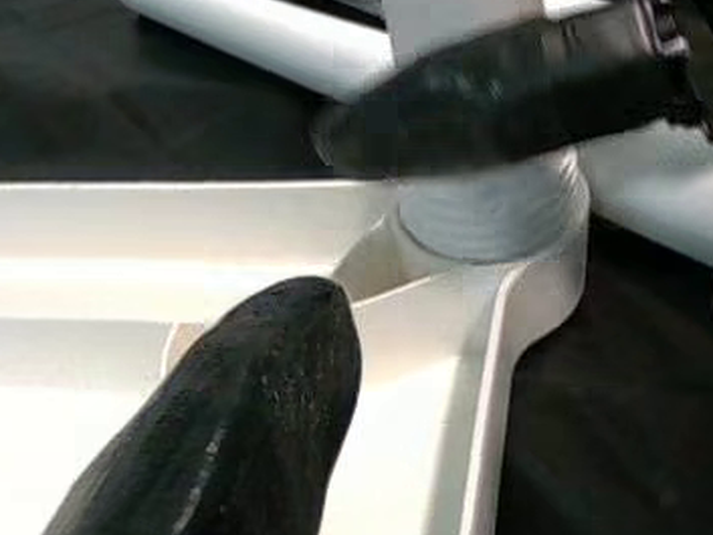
**What depth would a depth sensor at the camera report for pixel 318,523? Measure in centimetres. Round it.**
9 cm

**Tell me the distance from the viewpoint to pixel 566,487. Measure in centimetres. Round it.**
19 cm

**Determine whether pixel 170,59 is located at a distance greater than 60 cm from the camera. (yes/no)**
no

**Now find how far pixel 202,513 is from pixel 566,487. Measure in centimetres. Round it.**
14 cm

